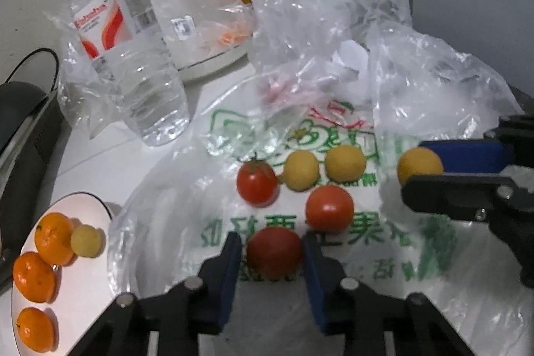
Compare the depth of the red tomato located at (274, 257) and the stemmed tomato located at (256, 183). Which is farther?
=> stemmed tomato
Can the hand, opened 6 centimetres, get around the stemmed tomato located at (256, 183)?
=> yes
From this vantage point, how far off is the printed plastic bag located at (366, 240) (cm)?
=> 12.5
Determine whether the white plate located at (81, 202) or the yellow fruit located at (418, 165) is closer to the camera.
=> yellow fruit
